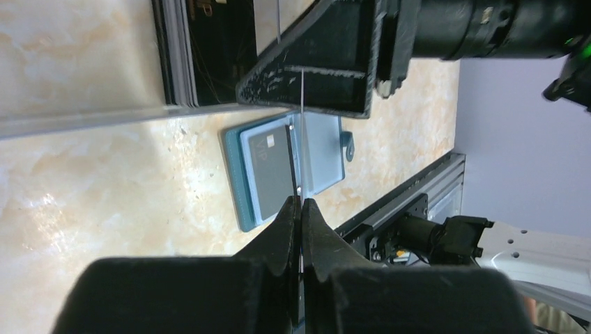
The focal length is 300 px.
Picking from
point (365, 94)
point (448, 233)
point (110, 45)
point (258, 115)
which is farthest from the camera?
point (448, 233)

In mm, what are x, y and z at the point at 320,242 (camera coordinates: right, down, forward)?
(6, 22, 88)

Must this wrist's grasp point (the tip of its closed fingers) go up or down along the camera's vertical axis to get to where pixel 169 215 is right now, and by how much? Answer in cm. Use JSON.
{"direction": "down", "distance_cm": 2.0}

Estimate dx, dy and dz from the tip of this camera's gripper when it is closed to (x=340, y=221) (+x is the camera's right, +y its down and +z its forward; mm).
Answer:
(55, 56, 267)

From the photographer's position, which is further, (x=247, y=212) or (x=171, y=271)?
(x=247, y=212)

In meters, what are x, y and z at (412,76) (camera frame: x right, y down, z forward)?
(0.179, -0.145, 0.479)

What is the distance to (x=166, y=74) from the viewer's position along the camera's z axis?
0.222 metres

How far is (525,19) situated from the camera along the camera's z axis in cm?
16.9

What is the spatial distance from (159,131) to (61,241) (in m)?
0.097

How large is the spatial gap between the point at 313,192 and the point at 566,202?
59.0 centimetres

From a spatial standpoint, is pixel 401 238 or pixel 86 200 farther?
pixel 401 238

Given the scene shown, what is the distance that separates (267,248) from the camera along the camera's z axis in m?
0.083

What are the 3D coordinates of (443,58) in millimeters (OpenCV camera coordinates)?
(93, -71, 195)

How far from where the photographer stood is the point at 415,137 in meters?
0.527

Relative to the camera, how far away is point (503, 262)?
15.00 inches

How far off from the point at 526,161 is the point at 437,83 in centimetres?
28.6

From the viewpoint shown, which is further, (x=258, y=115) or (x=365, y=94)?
(x=258, y=115)

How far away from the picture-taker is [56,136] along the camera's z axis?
186mm

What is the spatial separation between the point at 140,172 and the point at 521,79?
698mm

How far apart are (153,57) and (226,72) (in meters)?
0.052

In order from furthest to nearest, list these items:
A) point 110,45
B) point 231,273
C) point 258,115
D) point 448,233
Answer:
point 448,233 > point 258,115 > point 110,45 > point 231,273

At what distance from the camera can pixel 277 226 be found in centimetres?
10.2

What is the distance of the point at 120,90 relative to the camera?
205mm

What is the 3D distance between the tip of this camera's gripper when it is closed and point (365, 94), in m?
0.071

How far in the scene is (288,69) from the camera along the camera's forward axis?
0.563 ft

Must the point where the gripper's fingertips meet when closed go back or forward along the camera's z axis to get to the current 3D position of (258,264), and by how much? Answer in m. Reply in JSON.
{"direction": "back", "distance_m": 0.116}

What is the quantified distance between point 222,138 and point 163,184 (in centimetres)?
6.3
